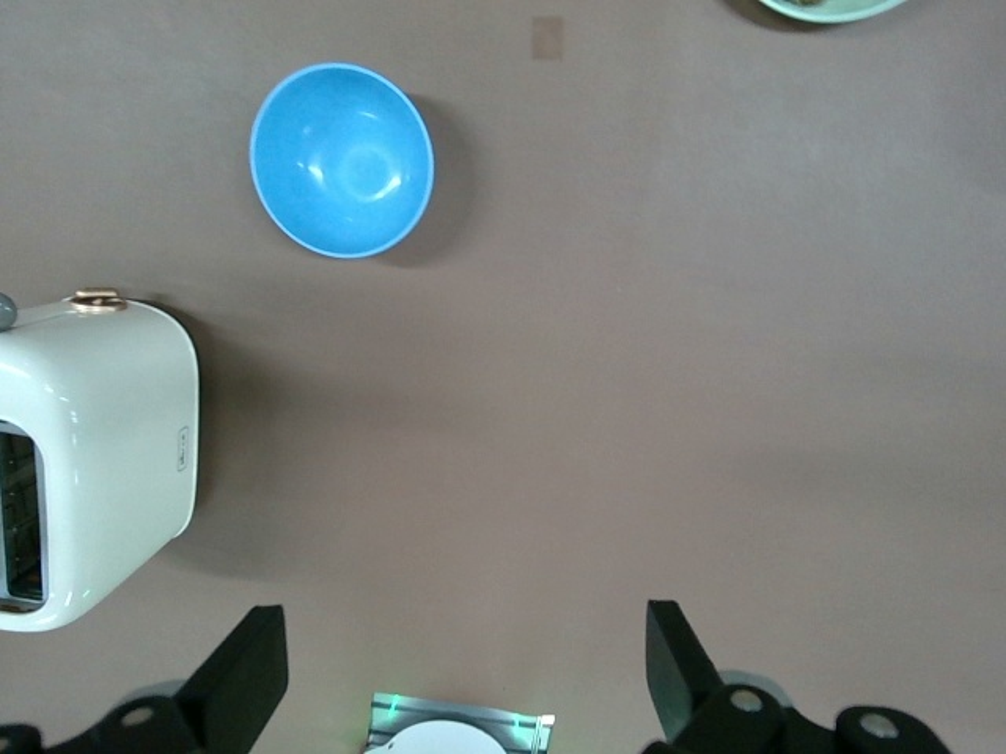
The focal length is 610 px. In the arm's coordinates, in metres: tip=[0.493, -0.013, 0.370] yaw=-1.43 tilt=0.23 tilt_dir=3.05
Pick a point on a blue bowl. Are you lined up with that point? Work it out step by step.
Blue bowl: at (340, 140)
Spot straight below the gripper: (518, 322)
Offset right in the image ≈ -0.136 m
Offset up in the image ≈ 0.149 m
Image right, in the arm's axes = (cos(yaw), sin(yaw)) = (cos(-1.43), sin(-1.43)) = (0.140, -0.990)
Image up, in the arm's axes = (-sin(yaw), cos(yaw)) = (0.990, 0.140)
Move = offset right · image right + offset up · image up = -0.136 · (0.140, -0.990) + 0.149 · (0.990, 0.140) = (0.128, 0.155) m
Target = tip + move = (0.493, -0.013) + (0.128, 0.155) = (0.621, 0.142) m
Length of the move = √(0.128² + 0.155²) = 0.201 m
Lined up (within 0.02 m)? 0.201 ≥ 0.02, so no
